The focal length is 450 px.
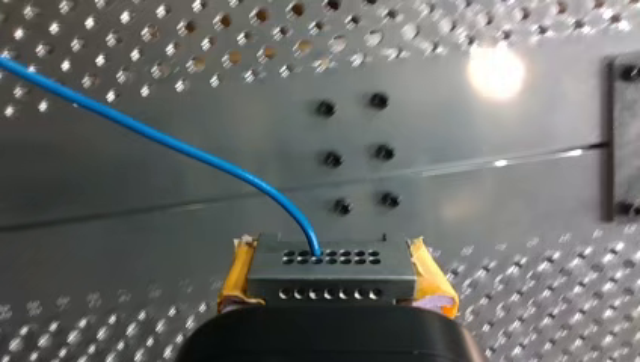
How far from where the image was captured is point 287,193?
0.273 metres

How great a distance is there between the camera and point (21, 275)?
287mm

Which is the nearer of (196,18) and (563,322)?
(196,18)

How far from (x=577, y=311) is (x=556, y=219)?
0.219 feet

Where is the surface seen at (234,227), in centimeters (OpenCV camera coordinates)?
(-5.4, 2.0, 27.9)

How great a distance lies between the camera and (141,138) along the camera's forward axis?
264 mm

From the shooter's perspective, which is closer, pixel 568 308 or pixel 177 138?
pixel 177 138

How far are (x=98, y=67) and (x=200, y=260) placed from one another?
4.94 inches

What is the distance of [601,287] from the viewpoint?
0.290 metres

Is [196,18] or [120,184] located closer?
[196,18]

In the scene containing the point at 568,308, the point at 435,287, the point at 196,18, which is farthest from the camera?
the point at 568,308

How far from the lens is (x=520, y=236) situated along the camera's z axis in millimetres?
280

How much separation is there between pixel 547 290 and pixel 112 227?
27.6 cm

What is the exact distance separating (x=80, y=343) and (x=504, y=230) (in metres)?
0.282

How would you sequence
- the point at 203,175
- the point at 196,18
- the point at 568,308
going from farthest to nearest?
the point at 568,308 > the point at 203,175 > the point at 196,18

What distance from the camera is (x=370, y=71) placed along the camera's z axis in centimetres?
25.4

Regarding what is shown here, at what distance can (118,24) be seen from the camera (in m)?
0.247

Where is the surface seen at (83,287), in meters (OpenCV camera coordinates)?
(-0.151, 0.059, 0.290)

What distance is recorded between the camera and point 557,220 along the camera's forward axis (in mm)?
278

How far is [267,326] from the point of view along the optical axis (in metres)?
0.081

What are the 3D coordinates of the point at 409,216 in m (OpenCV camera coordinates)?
(0.054, 0.014, 0.277)

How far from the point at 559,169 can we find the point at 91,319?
30.6 centimetres
